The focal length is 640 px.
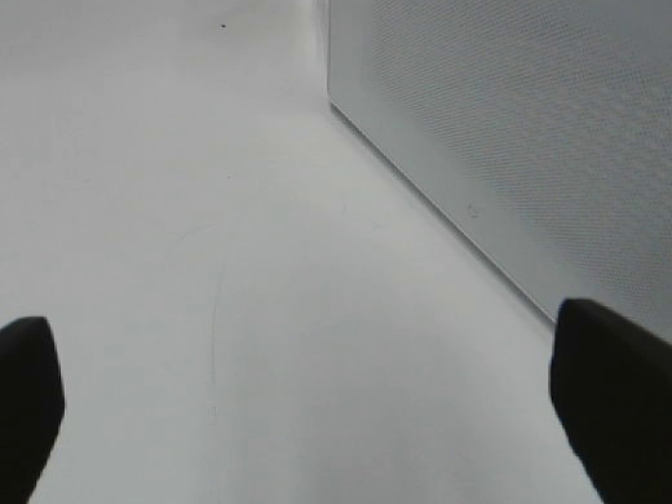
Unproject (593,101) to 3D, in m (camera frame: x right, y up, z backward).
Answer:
(0.123, 0.072, -0.309)

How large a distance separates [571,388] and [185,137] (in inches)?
18.28

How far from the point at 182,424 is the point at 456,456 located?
0.16 metres

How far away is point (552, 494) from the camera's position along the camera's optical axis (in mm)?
366

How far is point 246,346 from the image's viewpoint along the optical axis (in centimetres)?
41.5

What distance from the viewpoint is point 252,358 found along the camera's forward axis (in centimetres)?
41.0

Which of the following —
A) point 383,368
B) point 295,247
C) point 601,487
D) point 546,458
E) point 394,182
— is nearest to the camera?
point 601,487

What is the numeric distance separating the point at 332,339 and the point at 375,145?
17.8 centimetres

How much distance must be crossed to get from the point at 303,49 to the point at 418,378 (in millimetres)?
354

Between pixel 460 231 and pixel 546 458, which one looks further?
pixel 460 231

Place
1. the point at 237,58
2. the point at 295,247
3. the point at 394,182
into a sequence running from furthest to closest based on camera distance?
the point at 237,58 → the point at 394,182 → the point at 295,247

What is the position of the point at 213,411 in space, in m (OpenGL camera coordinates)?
(-0.073, -0.096, -0.388)

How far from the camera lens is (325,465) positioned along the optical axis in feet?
1.21

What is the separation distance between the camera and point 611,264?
1.136ft

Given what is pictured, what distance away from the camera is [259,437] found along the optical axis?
0.38 meters

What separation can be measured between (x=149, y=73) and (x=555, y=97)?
1.301 ft

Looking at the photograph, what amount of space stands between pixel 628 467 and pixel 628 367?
0.052ft

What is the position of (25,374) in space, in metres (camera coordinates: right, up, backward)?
(-0.052, -0.020, -0.107)

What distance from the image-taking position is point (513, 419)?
39.0 centimetres

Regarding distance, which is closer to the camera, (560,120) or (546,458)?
(560,120)

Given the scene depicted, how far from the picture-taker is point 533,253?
40.5 cm

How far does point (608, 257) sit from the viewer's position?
13.67 inches

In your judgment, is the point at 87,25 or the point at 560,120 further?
the point at 87,25
